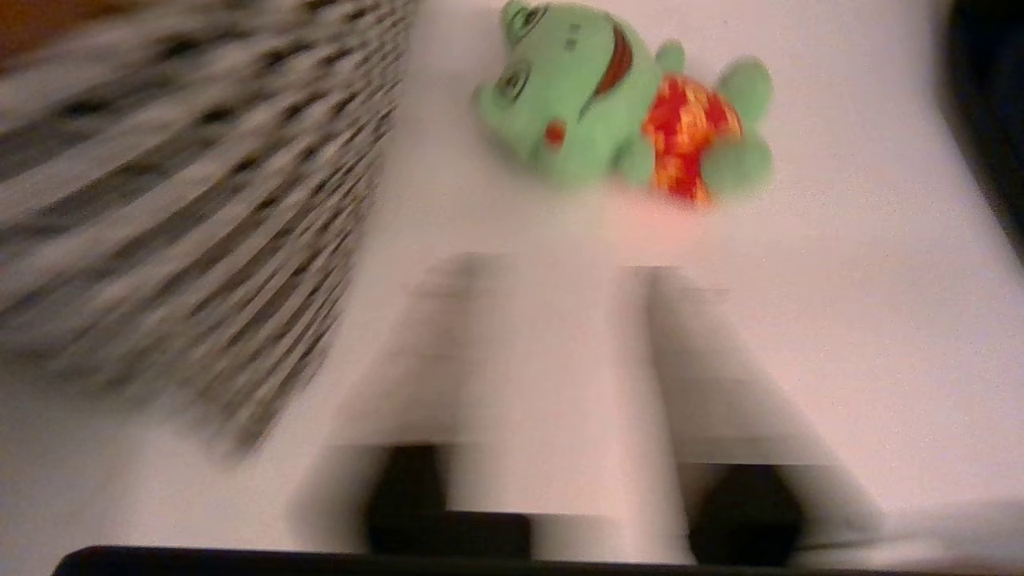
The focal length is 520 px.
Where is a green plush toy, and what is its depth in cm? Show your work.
Position in the image: (595, 110)
Edge pixels: (503, 72), (770, 156)
Apparent size = √((770 − 503)² + (156 − 72)²) = 280 px
Actual size ≈ 16.3 cm
Distance = focal length × actual size ÷ apparent size = 520 × 16.3 ÷ 280 = 30.3 cm
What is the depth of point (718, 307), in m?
0.326
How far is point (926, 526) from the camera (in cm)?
29.1
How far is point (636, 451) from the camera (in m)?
0.283
